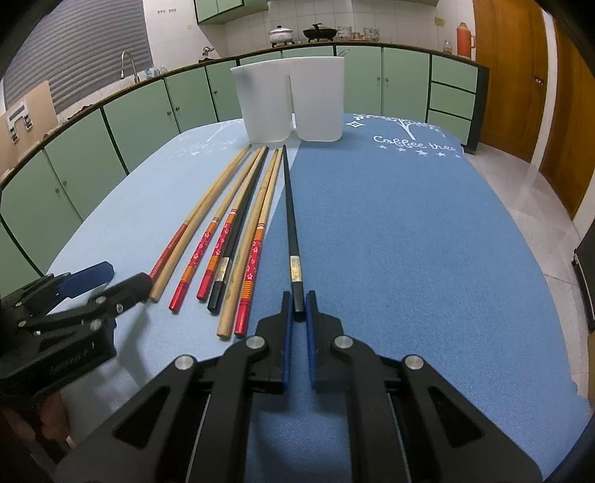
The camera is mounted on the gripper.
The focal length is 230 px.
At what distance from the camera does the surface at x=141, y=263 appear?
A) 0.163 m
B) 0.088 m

A

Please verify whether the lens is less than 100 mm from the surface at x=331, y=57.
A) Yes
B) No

B

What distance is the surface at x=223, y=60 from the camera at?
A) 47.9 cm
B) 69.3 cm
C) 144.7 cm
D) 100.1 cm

C

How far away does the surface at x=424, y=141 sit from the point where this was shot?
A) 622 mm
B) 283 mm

B

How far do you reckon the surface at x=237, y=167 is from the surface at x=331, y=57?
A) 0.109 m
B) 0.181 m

B

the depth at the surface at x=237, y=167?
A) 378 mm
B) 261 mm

B

